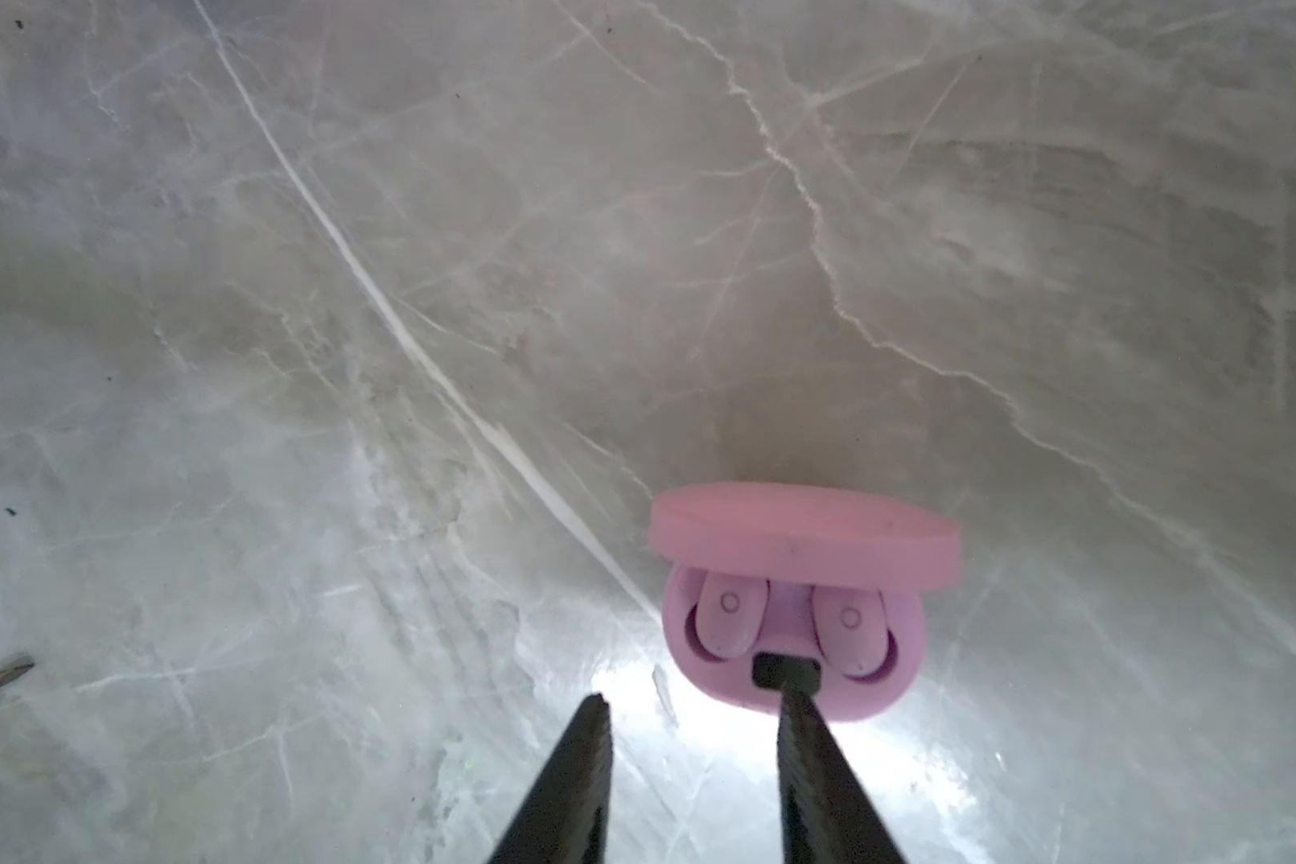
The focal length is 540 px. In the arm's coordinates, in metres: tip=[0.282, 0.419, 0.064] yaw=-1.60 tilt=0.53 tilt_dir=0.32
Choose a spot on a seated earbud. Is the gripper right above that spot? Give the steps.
Seated earbud: at (732, 602)
Spot straight below the gripper: (705, 656)
Gap right in the picture ≈ 0.007 m
Gap up in the picture ≈ 0.013 m
Picture right, in the arm's axes = (cos(yaw), sin(yaw)) = (cos(-1.60), sin(-1.60)) = (-0.029, -1.000)
Picture up, in the arm's axes = (-sin(yaw), cos(yaw)) = (1.000, -0.029)
Move = gap right · picture right + gap up · picture up = 0.007 · (-0.029, -1.000) + 0.013 · (1.000, -0.029) = (0.013, -0.007) m
Target = tip + move = (0.282, 0.419) + (0.013, -0.007) = (0.295, 0.412) m
Distance to move = √(0.013² + (-0.007)²) = 0.015 m
Lined up (within 0.02 m)? 0.015 < 0.02, so yes
